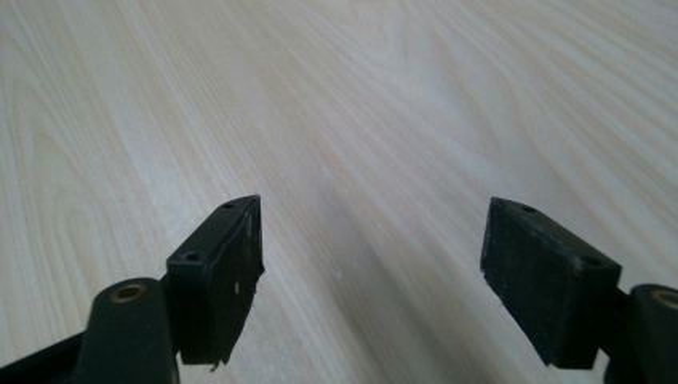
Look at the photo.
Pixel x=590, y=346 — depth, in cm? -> About 6.9 cm from the camera.
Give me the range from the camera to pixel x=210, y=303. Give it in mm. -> Looks like 64 mm.
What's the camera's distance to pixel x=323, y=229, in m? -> Looks like 0.139 m.
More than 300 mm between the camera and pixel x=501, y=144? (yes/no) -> No.
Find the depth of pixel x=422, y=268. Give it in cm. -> The depth is 12.9 cm.
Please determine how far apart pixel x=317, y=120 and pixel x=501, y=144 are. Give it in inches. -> Close to 3.0 in.
